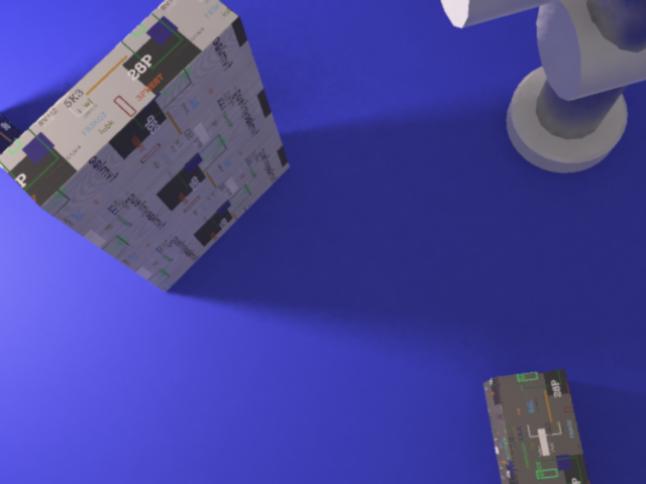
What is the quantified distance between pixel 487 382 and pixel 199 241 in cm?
32.2

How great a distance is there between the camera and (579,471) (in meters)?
0.596

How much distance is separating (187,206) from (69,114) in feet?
0.573

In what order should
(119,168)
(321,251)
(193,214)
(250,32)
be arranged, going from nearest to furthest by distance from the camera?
(119,168)
(193,214)
(321,251)
(250,32)

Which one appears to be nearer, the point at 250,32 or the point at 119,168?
the point at 119,168

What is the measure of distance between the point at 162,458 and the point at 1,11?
594 millimetres

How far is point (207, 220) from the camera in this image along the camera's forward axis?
0.698 m

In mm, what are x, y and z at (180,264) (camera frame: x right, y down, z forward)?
(-151, 24, 723)

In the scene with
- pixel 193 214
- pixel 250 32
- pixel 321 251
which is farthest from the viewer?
pixel 250 32

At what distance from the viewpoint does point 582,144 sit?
716 millimetres

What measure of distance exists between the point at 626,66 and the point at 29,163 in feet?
1.526

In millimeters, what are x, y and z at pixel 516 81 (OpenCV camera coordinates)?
(216, -180, 780)

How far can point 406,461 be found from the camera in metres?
0.679

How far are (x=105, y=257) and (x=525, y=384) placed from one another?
1.504 ft

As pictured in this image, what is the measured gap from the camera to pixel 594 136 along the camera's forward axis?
2.355ft

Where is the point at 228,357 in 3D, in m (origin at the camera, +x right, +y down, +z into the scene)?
(-0.099, 0.121, 0.720)

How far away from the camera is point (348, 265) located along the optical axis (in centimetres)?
73.7

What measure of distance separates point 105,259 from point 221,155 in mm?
226

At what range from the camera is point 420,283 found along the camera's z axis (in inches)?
28.56

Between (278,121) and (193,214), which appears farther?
(278,121)

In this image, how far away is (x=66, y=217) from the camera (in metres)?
0.498

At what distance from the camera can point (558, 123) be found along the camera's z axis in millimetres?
696
